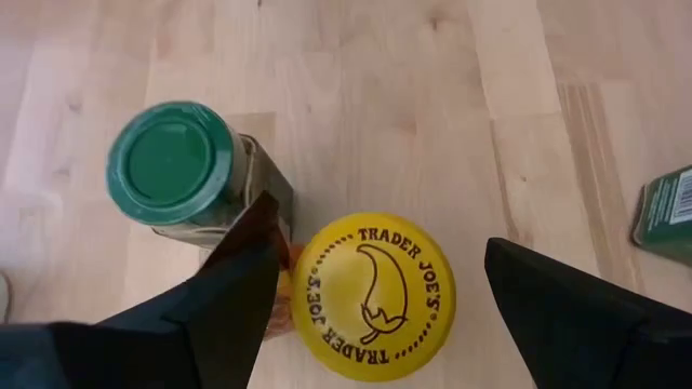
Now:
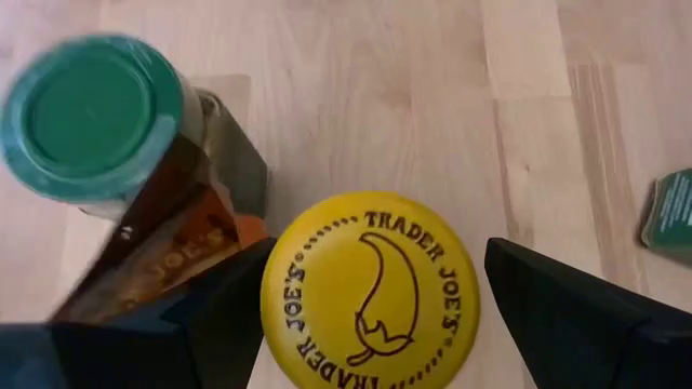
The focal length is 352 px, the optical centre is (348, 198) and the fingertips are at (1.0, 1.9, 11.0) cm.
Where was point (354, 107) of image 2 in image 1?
[366, 134]
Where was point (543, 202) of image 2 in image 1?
[540, 208]
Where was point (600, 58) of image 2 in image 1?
[586, 77]
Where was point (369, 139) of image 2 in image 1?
[381, 160]
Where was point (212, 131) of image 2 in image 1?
[252, 166]
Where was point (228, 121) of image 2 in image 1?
[263, 156]
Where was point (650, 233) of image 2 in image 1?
[640, 234]
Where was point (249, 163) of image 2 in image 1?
[280, 189]
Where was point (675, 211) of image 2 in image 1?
[659, 212]
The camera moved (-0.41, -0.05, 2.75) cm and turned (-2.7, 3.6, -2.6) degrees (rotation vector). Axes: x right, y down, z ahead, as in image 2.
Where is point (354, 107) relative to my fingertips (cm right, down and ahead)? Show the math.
Match in image 1: (366, 134)
Lens distortion: small
With the camera's turn undone = (366, 134) rotated by (2.7, -3.6, 2.6) degrees = (347, 117)
Parallax in y = 117 - 107 = 10 px
Pixels from centre = 117 - 198 = -81 px
Depth = (focal length · move down - pixels from centre · move ahead) / parallax = (352 · (-0.05) - (-81) · 2.75) / 10 = (-17.6 - (-222.75)) / 10 = 205.15 / 10 = 20.5 cm
Right of the camera = (x - centre x) · depth / focal length = (354 - 348) · 20.5 / 352 = 0.3 cm
Down from the camera = (y - centre y) · depth / focal length = (107 - 198) · 20.5 / 352 = -5.3 cm
From the fingertips = (right, down, depth) - fingertips = (0.3, -5.3, 20.5) - (1.0, 1.9, 11.0) = (-0.7, -7.2, 9.5) cm
Would closing now pinch that exact spot? no
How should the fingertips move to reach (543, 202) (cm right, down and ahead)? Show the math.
Match in image 1: (540, 208)
Lens distortion: small
With the camera's turn undone = (540, 208) rotated by (2.7, -3.6, 2.6) degrees = (512, 199)
Parallax in x = 512 - 543 = -31 px
Pixels from centre = 512 - 348 = 164 px
Depth = (focal length · move right - pixels from centre · move ahead) / parallax = (352 · (-0.41) - 164 · 2.75) / (-31) = (-144.32 - 451) / (-31) = -595.32 / (-31) = 19.2 cm
Right of the camera = (x - centre x) · depth / focal length = (543 - 348) · 19.2 / 352 = 10.6 cm
Down from the camera = (y - centre y) · depth / focal length = (202 - 198) · 19.2 / 352 = 0.2 cm
From the fingertips = (right, down, depth) - fingertips = (10.6, 0.2, 19.2) - (1.0, 1.9, 11.0) = (9.6, -1.7, 8.2) cm
Would closing now pinch that exact spot? no
